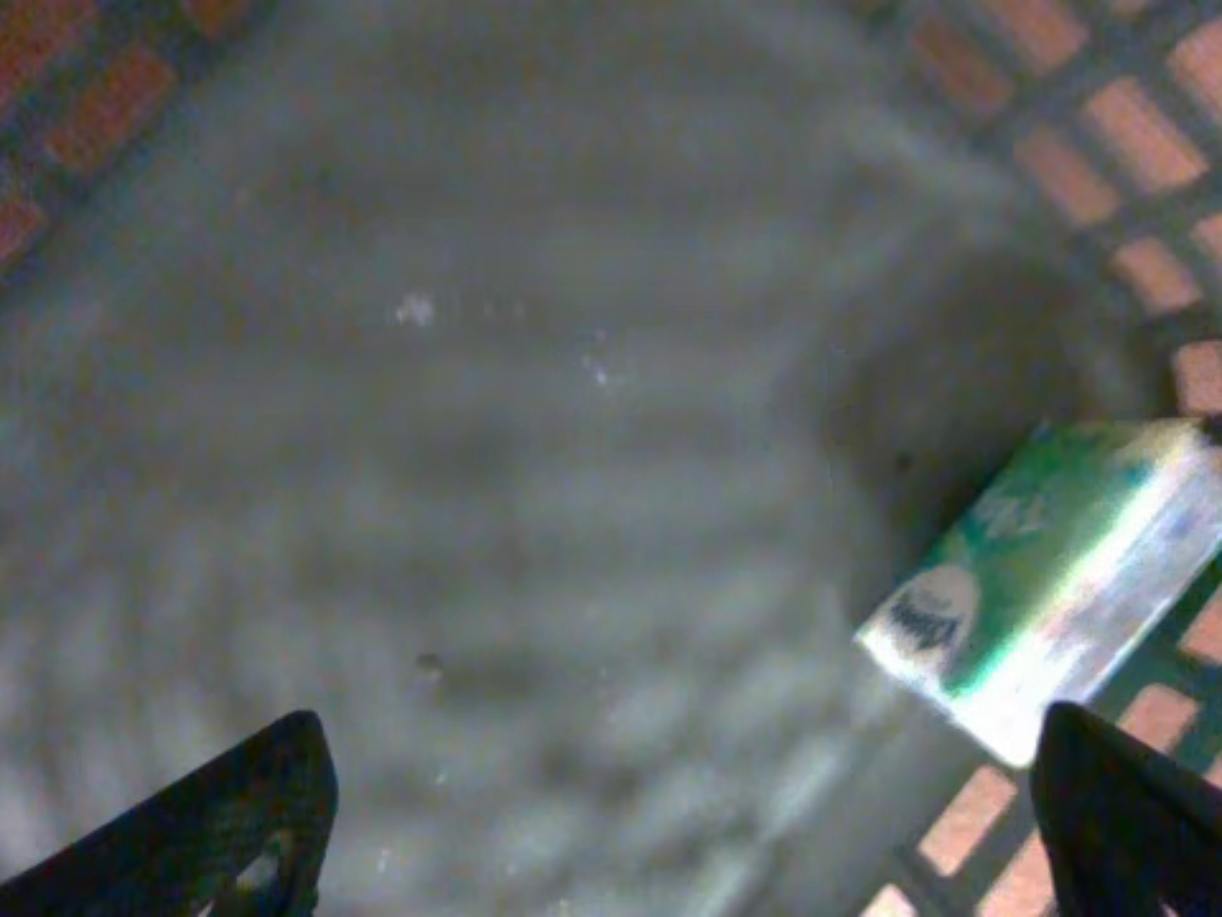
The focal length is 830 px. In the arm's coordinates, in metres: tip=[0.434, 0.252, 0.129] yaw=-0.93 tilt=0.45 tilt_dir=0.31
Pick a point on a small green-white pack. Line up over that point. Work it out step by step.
Small green-white pack: at (1039, 589)
Going straight down, the gripper lands at: (616, 587)
Error right in the picture ≈ 0.079 m
Error up in the picture ≈ 0.007 m
Picture right, in the arm's axes = (cos(yaw), sin(yaw)) = (cos(-0.93), sin(-0.93)) = (0.598, -0.802)
Picture up, in the arm's axes = (-sin(yaw), cos(yaw)) = (0.802, 0.598)
Move = error right × picture right + error up × picture up = 0.079 × (0.598, -0.802) + 0.007 × (0.802, 0.598) = (0.053, -0.059) m
Target = tip + move = (0.434, 0.252) + (0.053, -0.059) = (0.487, 0.193) m
Distance to move = √(0.053² + (-0.059)²) = 0.079 m
Lined up to begin with (within 0.02 m)? 0.079 ≥ 0.02, so no
